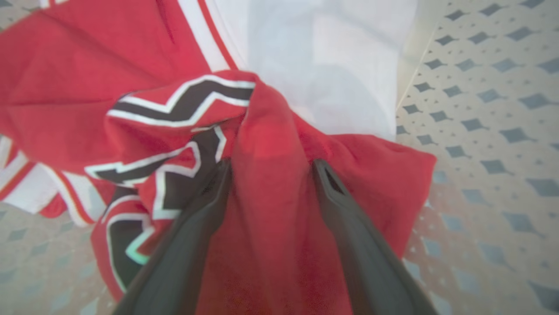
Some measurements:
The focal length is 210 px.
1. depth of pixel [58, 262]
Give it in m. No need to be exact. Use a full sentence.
Pixel [58, 262] sits 0.09 meters from the camera.
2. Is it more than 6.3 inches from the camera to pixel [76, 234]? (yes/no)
No.
